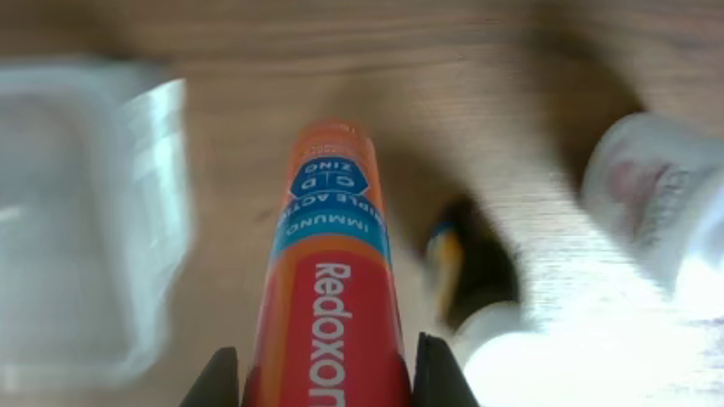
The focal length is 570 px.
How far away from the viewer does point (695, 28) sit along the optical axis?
284mm

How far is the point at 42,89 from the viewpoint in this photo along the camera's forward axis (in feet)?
0.94

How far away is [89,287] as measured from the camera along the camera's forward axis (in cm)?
32.9

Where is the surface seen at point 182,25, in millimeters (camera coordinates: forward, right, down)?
(277, -92, -91)

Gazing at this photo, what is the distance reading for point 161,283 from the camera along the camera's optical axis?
1.078 ft

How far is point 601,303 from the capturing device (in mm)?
334

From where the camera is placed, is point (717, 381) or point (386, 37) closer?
point (386, 37)

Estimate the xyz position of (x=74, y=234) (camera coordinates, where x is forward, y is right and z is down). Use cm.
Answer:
(31.6, -16.9, 1.9)

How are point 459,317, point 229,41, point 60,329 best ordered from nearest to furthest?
point 459,317 < point 229,41 < point 60,329

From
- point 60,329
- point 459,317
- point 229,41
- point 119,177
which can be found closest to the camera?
point 459,317

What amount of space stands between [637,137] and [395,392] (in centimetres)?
23.9

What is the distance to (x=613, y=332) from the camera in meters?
0.34

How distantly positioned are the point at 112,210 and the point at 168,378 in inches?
4.54

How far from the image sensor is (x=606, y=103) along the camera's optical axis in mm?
295

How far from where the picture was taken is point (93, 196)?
0.31m

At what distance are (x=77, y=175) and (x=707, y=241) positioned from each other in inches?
11.68

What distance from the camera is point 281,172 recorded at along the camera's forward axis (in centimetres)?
30.5

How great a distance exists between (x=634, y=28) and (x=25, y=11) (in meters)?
0.31

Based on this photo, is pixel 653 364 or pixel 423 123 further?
pixel 653 364

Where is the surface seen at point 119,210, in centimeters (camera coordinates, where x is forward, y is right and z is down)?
(31.1, -13.9, 0.4)

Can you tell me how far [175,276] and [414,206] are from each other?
0.14 meters

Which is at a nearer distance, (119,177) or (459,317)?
(459,317)
